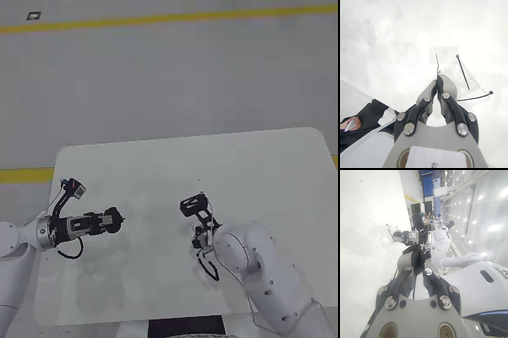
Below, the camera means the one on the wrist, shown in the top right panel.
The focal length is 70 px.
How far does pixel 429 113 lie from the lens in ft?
0.29

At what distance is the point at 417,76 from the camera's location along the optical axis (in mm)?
201

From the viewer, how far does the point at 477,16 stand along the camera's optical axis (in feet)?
0.34

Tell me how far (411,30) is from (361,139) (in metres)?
0.38

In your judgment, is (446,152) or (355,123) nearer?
(446,152)

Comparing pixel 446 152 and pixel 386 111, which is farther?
pixel 386 111

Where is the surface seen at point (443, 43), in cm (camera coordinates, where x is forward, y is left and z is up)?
(14.3, -4.3, 9.0)

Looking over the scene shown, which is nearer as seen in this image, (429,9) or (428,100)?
(428,100)

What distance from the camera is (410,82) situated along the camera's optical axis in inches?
8.63

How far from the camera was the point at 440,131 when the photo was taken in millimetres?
59

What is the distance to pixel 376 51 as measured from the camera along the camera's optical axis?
224 millimetres

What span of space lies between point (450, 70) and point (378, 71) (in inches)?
8.71

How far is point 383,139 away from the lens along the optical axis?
29.4cm

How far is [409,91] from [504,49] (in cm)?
25.0

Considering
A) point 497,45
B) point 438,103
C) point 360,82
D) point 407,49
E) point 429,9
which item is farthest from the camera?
point 360,82

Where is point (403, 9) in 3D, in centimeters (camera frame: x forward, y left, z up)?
(15.3, 4.3, 16.3)

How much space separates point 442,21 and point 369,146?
1.315ft

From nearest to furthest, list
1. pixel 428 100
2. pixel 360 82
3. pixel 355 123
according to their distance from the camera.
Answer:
pixel 428 100
pixel 360 82
pixel 355 123

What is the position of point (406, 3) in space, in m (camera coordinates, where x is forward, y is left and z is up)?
(0.146, 0.036, 0.170)

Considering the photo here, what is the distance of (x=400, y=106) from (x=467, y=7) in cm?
31.3

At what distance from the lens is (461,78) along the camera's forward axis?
0.508 ft

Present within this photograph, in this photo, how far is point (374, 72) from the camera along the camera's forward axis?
0.26m

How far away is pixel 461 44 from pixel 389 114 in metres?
1.73
